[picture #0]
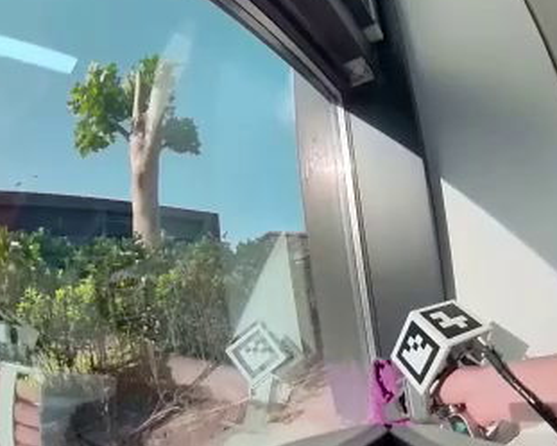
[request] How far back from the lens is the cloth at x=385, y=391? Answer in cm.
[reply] 32.5 cm
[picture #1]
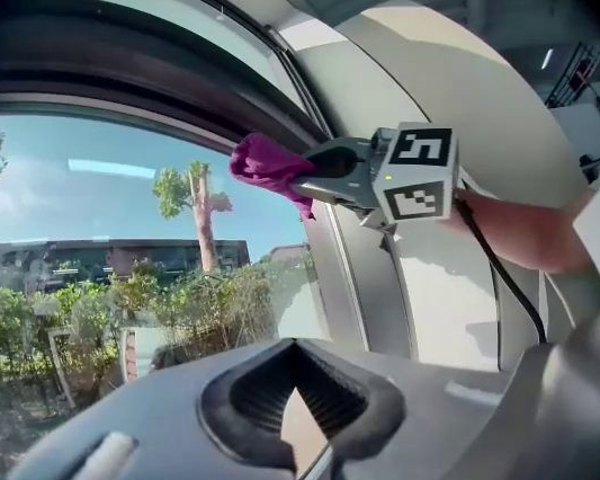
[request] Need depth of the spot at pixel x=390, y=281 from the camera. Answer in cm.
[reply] 42.6 cm
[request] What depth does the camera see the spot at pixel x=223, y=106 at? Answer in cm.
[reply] 21.2 cm
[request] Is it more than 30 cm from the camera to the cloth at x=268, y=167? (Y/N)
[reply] N
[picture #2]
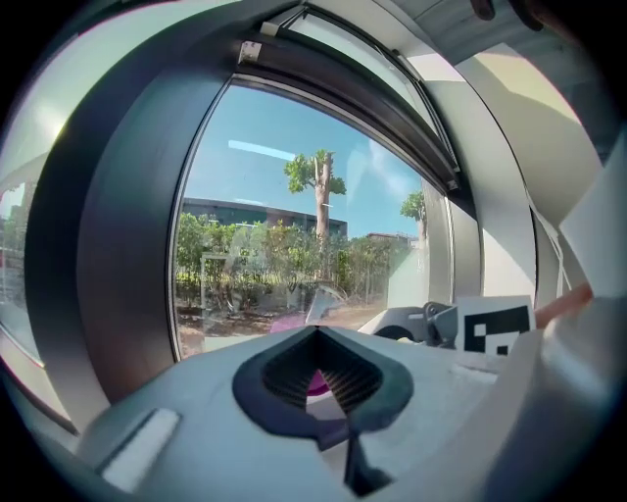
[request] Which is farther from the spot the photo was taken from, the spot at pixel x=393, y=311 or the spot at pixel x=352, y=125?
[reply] The spot at pixel x=352, y=125
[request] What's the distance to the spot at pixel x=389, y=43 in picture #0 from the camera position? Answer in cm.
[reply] 44.8 cm
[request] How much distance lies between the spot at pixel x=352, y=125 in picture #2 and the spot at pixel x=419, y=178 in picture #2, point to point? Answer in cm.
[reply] 36.7 cm
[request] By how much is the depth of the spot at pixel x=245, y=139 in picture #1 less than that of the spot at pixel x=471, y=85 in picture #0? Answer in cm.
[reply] 18.5 cm
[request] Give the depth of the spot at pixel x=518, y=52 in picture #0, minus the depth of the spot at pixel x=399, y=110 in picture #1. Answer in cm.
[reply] -9.3 cm
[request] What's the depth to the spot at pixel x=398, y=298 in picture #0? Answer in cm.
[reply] 38.5 cm
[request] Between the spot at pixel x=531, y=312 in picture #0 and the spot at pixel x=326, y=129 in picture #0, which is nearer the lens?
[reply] The spot at pixel x=531, y=312 in picture #0
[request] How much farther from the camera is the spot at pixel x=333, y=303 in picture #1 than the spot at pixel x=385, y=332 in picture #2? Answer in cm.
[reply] 33.6 cm
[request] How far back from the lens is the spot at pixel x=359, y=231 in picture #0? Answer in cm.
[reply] 43.1 cm
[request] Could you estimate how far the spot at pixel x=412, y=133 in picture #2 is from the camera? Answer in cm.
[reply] 31.4 cm
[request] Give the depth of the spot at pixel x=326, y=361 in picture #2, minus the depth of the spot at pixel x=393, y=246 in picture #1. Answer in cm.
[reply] -34.5 cm
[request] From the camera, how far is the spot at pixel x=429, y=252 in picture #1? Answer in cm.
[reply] 38.6 cm
